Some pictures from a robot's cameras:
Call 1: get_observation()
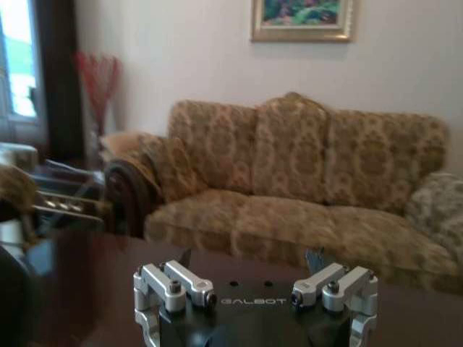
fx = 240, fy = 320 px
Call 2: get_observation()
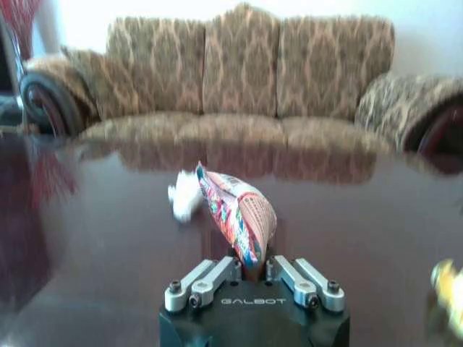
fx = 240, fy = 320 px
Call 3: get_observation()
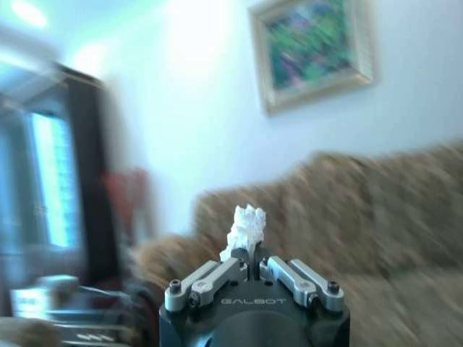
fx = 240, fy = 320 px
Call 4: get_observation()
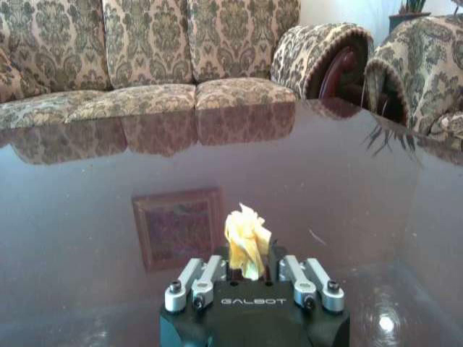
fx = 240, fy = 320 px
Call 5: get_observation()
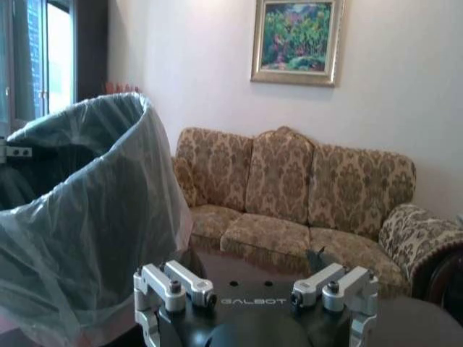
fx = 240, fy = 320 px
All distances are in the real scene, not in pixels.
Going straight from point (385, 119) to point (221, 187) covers 5.1 feet.
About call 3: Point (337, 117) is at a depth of 5.1 feet.
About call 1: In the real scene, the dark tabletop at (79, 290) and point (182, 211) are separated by 2.5 feet, point to point.
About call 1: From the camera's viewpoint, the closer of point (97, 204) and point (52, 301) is point (52, 301).
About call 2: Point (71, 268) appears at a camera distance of 1.0 feet.
